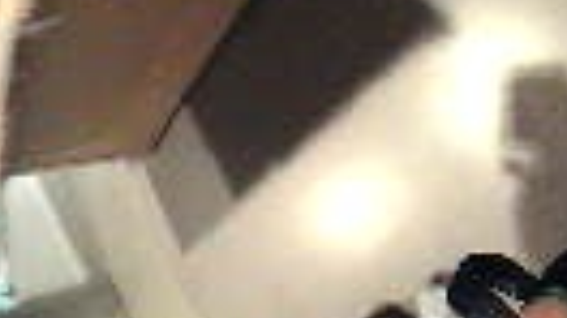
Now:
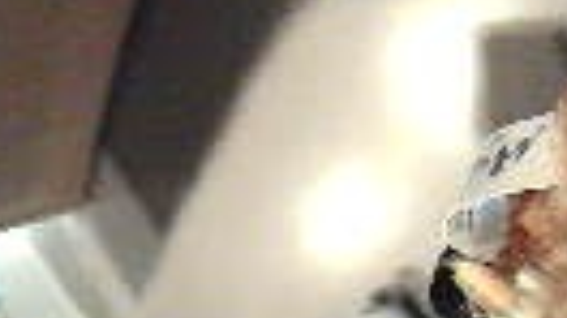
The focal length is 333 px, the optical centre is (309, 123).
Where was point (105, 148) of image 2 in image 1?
[186, 109]
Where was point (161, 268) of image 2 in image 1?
[224, 225]
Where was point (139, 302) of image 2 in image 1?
[186, 251]
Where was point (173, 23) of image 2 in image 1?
[295, 13]
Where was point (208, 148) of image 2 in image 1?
[309, 130]
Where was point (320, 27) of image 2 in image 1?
[441, 56]
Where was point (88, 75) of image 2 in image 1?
[196, 39]
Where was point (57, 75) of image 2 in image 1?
[171, 34]
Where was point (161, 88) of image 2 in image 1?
[268, 66]
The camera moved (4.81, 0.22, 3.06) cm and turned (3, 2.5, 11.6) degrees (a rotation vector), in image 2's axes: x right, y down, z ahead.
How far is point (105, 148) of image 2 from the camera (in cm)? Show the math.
Same point in image 1: (186, 109)
Lens distortion: too large to triangulate
Estimated depth ≈ 24.4 cm
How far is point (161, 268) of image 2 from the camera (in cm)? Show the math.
Same point in image 1: (224, 225)
Lens distortion: too large to triangulate
Estimated depth ≈ 22.1 cm
